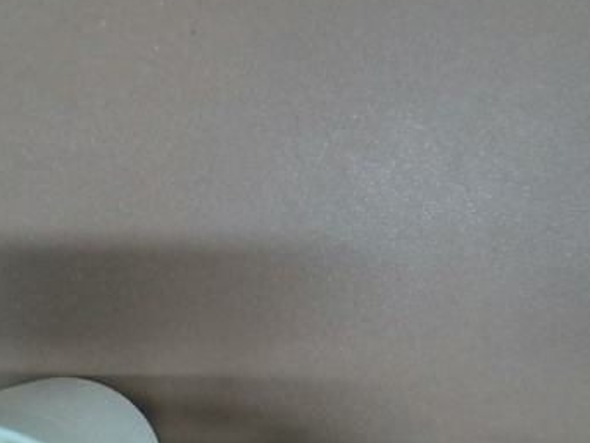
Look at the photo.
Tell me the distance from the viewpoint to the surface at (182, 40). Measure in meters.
0.196
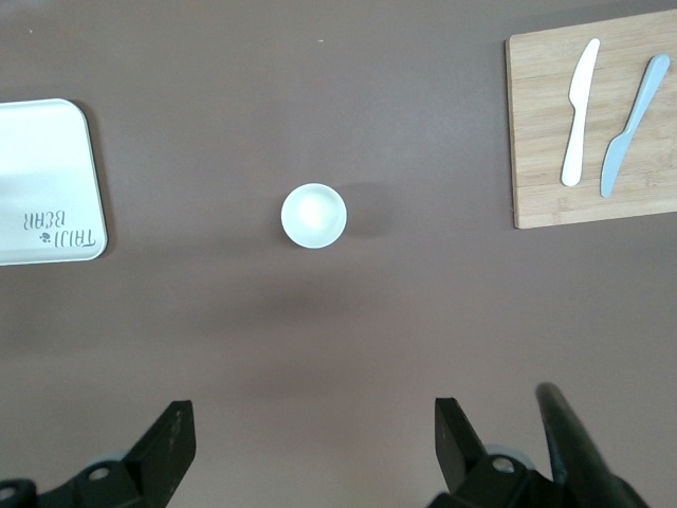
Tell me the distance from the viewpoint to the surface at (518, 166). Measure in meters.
0.520
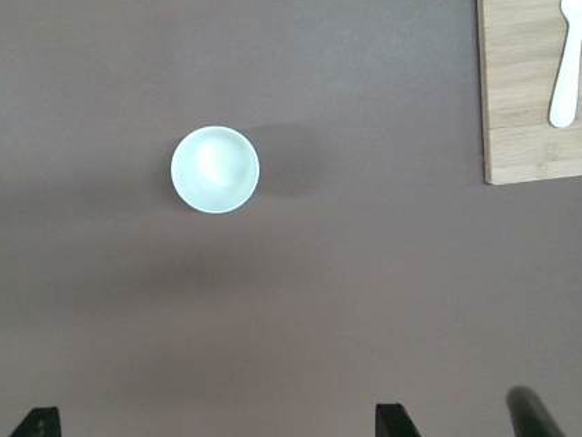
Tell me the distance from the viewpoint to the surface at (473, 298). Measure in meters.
0.572
